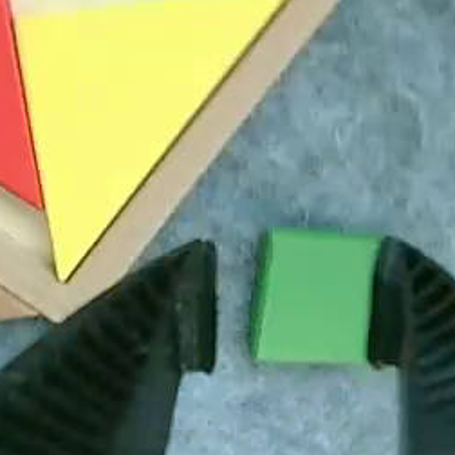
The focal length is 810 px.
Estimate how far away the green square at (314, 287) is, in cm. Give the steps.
True span: about 3.6 cm
Opposite edges: (307, 364), (321, 229)
Span in the image = sqrt((321 - 307)^2 + (364 - 229)^2) = 136 px
Depth = focal length * true span / span in the image = 810 * 3.6 / 136 = 21.4 cm
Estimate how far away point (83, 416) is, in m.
0.09
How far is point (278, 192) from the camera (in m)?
0.22
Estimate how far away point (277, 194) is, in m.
0.22
